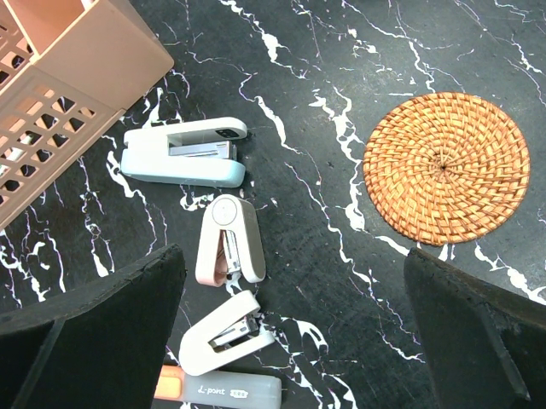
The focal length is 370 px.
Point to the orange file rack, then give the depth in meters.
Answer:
(46, 77), 0.283 meters

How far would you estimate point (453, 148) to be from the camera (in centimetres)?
24.2

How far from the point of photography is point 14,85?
0.905 feet

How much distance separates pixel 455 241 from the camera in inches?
9.18

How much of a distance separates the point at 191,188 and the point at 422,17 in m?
0.225

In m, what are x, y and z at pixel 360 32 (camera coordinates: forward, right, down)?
(0.285, 0.069, -0.135)

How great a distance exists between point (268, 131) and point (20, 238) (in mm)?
266

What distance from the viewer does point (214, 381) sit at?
263 millimetres

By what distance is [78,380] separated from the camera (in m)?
0.076

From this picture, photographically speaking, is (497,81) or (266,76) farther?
(266,76)

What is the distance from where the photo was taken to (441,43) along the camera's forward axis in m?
0.261

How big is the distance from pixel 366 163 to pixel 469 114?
77 mm

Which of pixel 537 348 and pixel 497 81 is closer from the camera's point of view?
pixel 537 348

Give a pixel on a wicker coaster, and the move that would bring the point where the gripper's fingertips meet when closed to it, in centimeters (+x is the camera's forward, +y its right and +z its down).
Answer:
(446, 167), offset (9.2, 10.9, -4.4)

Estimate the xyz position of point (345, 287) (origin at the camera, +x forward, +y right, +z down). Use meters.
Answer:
(0.256, 0.052, 0.059)

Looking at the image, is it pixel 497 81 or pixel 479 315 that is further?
pixel 497 81

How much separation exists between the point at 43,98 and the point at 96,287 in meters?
0.259

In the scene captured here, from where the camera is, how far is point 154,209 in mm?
322

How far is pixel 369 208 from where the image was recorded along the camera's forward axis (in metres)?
0.260
